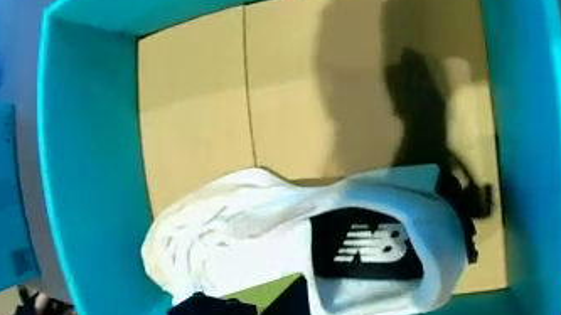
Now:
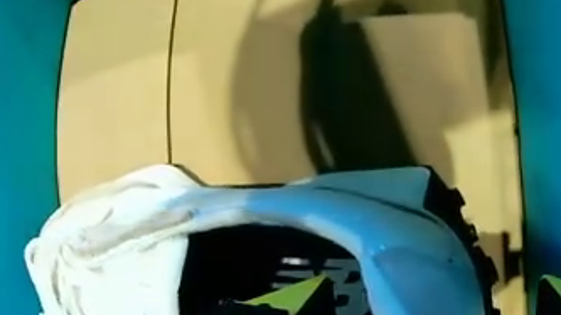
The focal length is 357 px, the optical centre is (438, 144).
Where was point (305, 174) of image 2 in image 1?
[358, 169]
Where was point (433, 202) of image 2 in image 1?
[441, 187]
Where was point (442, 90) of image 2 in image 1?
[444, 111]
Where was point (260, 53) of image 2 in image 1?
[317, 88]
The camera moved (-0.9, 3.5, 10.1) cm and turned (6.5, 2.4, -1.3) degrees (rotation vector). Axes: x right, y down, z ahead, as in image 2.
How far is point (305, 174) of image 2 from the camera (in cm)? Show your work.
Same point in image 1: (358, 169)
Lens distortion: too large to triangulate
Depth ≈ 18.2 cm
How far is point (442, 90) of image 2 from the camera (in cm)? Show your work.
Same point in image 1: (444, 111)
Lens distortion: small
With the camera's turn undone = (444, 111) rotated by (-6.5, -2.4, 1.3) degrees = (429, 152)
Parallax in y = 152 - 90 = 62 px
Pixels from centre = 152 - 144 = 8 px
Depth = (focal length × move down - pixels from centre × move ahead) / parallax = (357 × 3.5 - 8 × 10.1) / 62 = (1249.5 - 80.8) / 62 = 1168.7 / 62 = 18.9 cm
